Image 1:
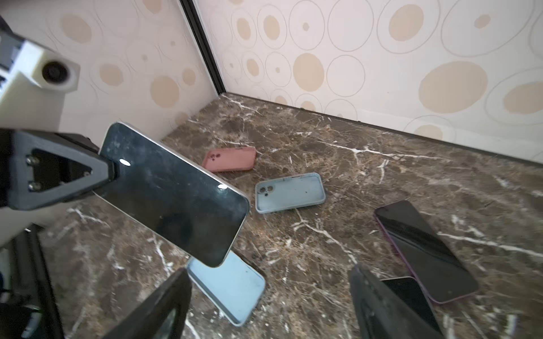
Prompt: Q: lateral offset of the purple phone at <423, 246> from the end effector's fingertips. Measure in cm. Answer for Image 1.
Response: 24.1 cm to the right.

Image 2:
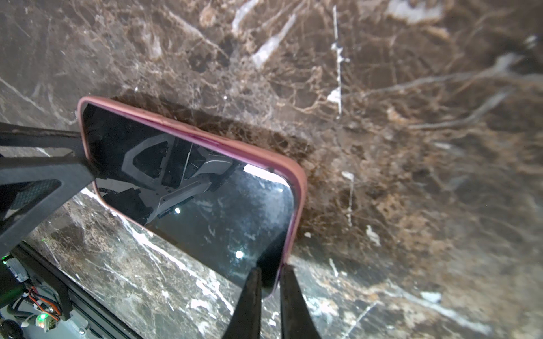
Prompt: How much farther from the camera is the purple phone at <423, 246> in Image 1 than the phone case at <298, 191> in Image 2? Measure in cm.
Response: 21.8 cm.

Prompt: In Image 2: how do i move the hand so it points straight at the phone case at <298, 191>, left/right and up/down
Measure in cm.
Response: 1.3 cm to the right, then 4.3 cm up.

